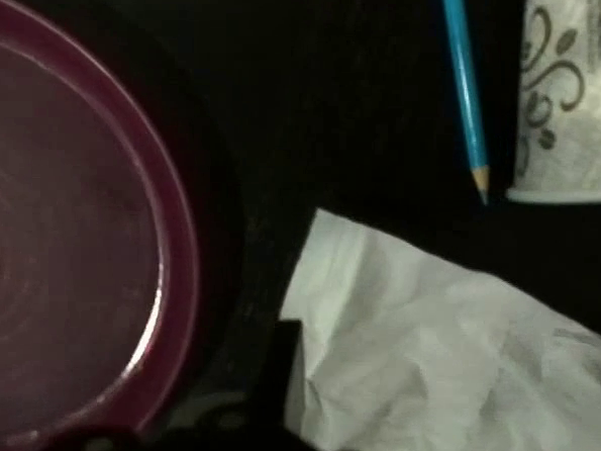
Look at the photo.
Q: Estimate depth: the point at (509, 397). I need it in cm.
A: Looks like 28.5cm.
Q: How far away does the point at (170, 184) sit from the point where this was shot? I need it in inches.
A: It's roughly 10.1in from the lens.
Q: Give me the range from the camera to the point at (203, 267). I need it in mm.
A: 262mm.
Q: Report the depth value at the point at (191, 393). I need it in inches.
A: Roughly 11.6in from the viewpoint.
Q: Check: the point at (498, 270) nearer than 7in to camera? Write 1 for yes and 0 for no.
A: 0
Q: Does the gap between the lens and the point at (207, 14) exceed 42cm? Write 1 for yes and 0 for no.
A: 0
